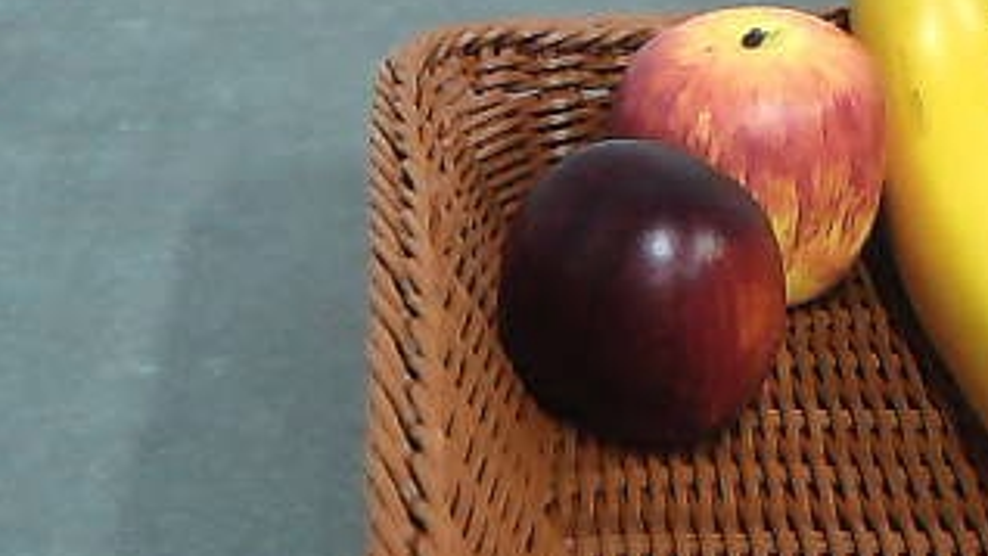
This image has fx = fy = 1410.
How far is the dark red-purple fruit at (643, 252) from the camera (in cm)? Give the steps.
Actual size ≈ 6.6 cm
Edge pixels: (643, 141), (643, 442)
Size in pixels = 442 - 141 = 301 px
Distance = focal length × actual size / size in pixels = 1410 × 6.6 / 301 = 30.9 cm
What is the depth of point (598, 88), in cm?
39.8
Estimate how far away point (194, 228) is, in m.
0.43
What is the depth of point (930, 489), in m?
0.31
